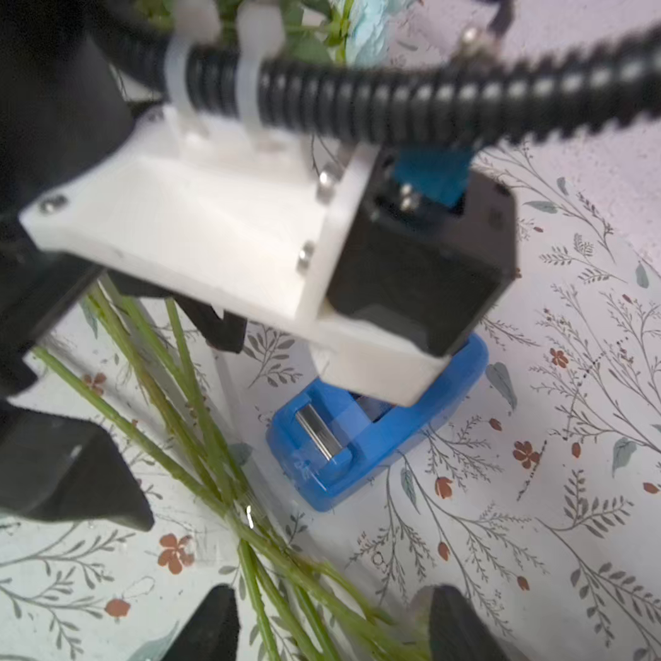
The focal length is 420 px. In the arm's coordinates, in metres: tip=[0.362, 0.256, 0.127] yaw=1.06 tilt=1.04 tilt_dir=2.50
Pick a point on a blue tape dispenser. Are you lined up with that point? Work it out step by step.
Blue tape dispenser: at (337, 432)
Going straight down, the gripper lands at: (282, 633)
Gap right in the image ≈ 0.016 m
Gap up in the image ≈ 0.074 m
Image right, in the arm's axes = (cos(yaw), sin(yaw)) = (cos(1.06), sin(1.06)) = (0.489, 0.872)
Image up, in the arm's axes = (-sin(yaw), cos(yaw)) = (-0.872, 0.489)
Move = gap right · image right + gap up · image up = 0.016 · (0.489, 0.872) + 0.074 · (-0.872, 0.489) = (-0.057, 0.050) m
Goal = tip + move = (0.362, 0.256) + (-0.057, 0.050) = (0.305, 0.306) m
Distance to move = √((-0.057)² + 0.050²) = 0.076 m
Lined up (within 0.02 m)? 0.076 ≥ 0.02, so no
